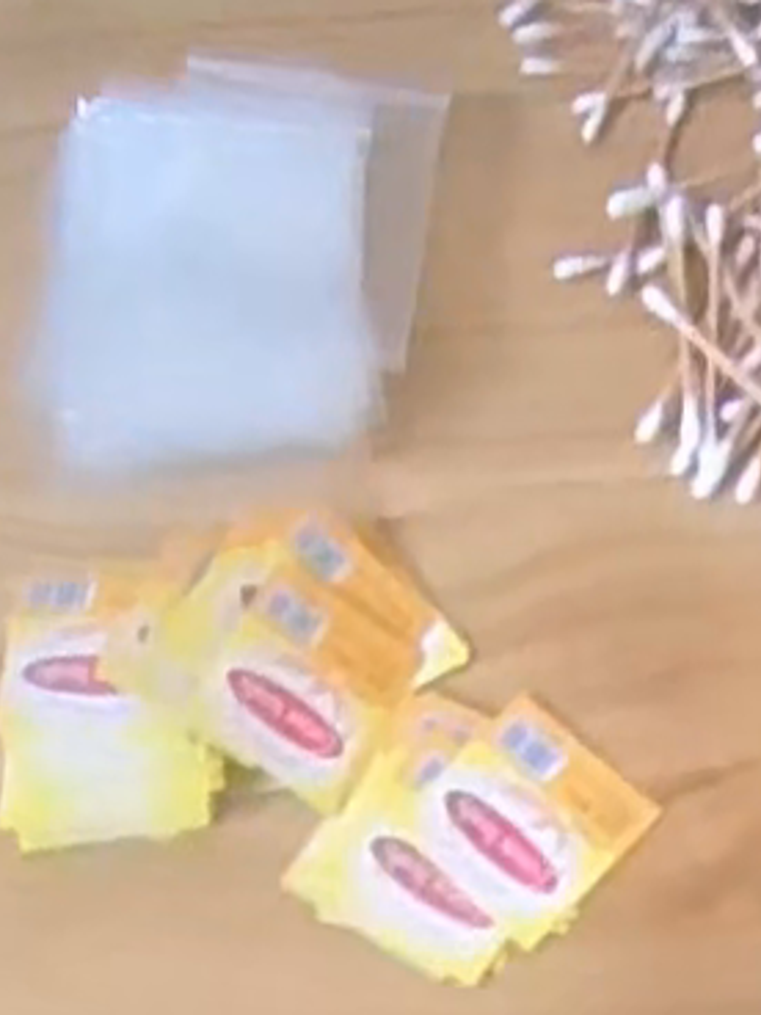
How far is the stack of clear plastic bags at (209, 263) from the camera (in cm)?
46.8
